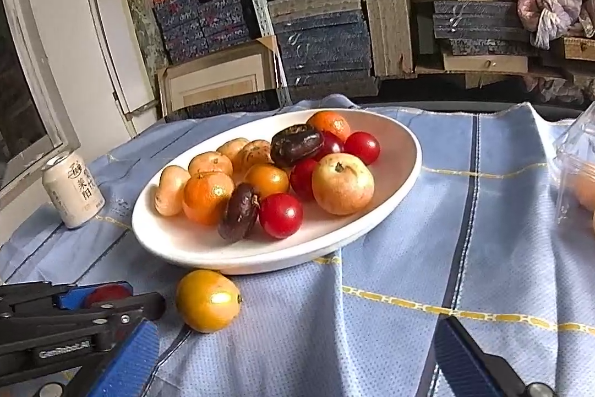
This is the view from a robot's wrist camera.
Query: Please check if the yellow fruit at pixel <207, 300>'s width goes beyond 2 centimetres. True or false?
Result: True
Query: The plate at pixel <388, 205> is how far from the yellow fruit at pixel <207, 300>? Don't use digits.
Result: Twelve centimetres
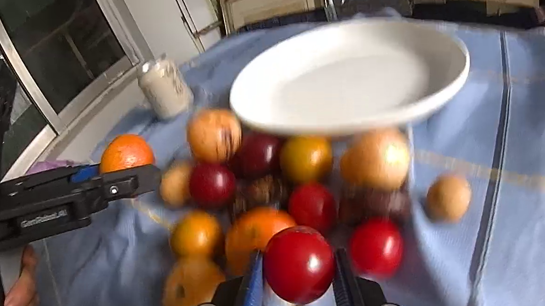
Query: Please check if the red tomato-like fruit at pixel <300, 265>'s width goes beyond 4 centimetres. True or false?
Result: False
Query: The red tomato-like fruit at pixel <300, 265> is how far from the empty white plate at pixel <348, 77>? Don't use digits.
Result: Twenty-six centimetres
